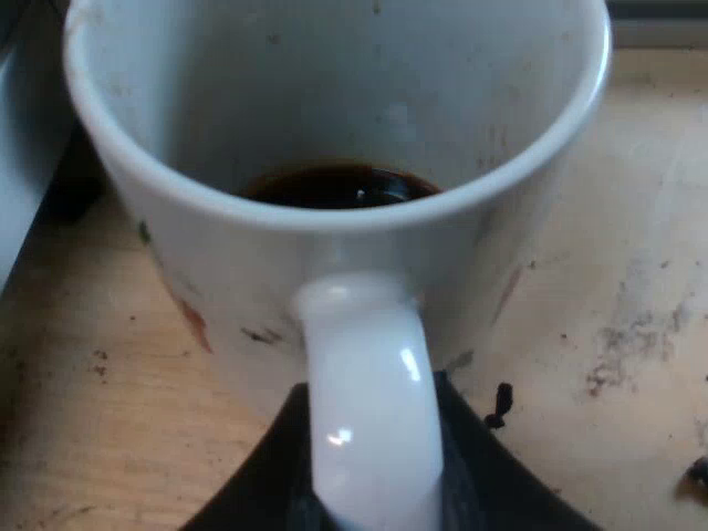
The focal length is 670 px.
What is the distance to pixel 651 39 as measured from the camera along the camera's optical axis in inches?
9.10

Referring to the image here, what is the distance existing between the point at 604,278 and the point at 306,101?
0.314 ft

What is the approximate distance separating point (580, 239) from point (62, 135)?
16.0cm

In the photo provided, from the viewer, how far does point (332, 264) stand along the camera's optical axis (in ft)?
0.308

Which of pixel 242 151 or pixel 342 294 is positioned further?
pixel 242 151

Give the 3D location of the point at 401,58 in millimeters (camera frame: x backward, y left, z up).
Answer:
(-155, -8, 50)

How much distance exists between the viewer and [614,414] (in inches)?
6.71

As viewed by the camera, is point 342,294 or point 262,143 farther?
point 262,143

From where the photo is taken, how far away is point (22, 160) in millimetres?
193

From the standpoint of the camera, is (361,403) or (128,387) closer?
(361,403)

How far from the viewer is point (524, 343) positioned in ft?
0.601

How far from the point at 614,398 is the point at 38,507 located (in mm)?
150

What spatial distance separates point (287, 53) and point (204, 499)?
0.110 m

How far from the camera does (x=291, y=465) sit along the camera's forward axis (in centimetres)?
7.9

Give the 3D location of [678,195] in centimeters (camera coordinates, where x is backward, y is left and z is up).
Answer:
(-20.3, -9.4, 2.4)

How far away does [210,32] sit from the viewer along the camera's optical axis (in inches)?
5.58

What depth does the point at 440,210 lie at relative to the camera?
0.093 meters
